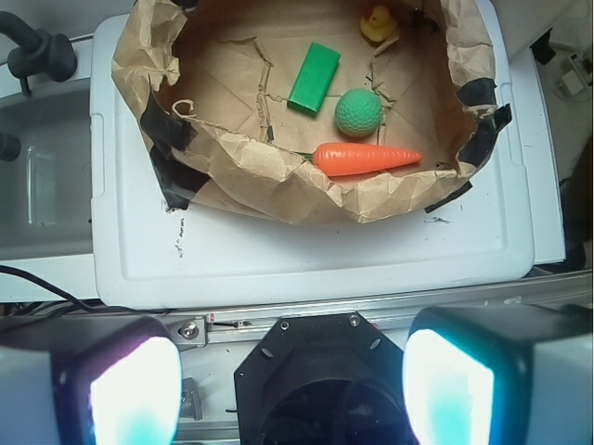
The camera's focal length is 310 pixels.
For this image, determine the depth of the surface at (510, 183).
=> 283 mm
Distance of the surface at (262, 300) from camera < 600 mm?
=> Yes
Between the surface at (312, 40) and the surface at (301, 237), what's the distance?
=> 193 mm
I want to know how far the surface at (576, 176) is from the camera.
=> 281 mm
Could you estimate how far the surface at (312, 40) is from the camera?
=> 291 mm
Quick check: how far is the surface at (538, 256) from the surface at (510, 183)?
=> 77 mm
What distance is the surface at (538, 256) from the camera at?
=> 278 mm
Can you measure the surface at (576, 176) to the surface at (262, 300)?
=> 340 mm
